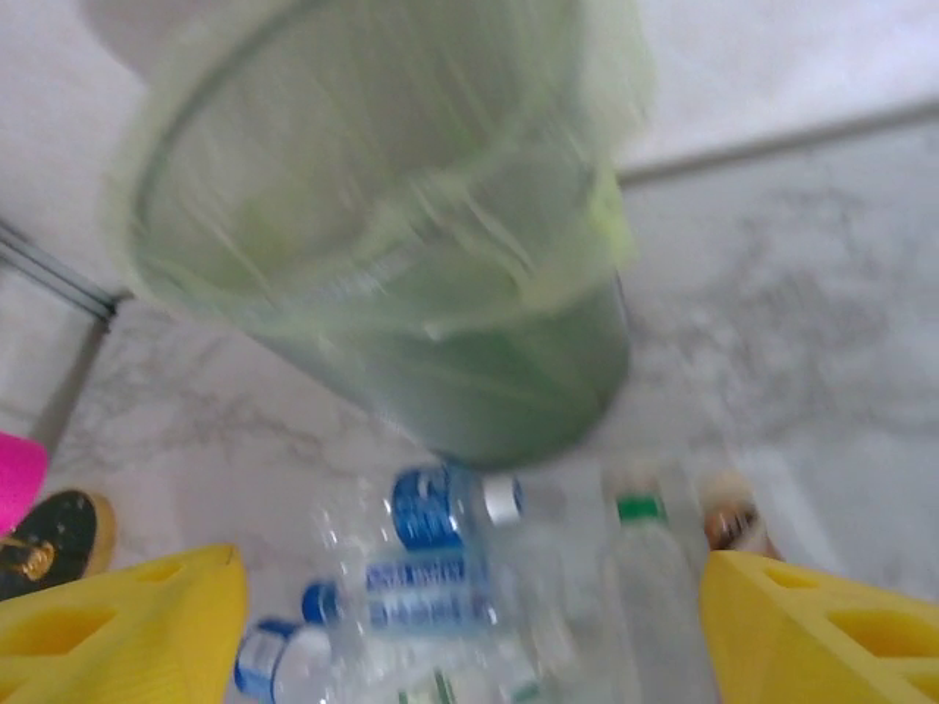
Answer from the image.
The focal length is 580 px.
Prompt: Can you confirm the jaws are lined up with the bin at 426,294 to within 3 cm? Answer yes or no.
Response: Yes.

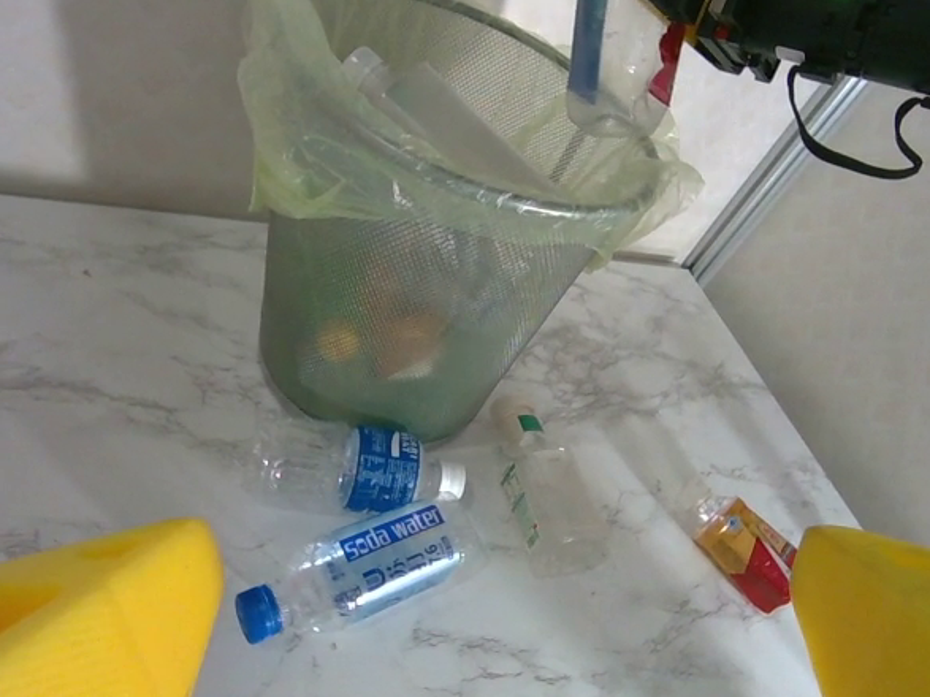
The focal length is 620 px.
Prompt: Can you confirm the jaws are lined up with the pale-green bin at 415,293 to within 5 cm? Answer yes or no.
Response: No.

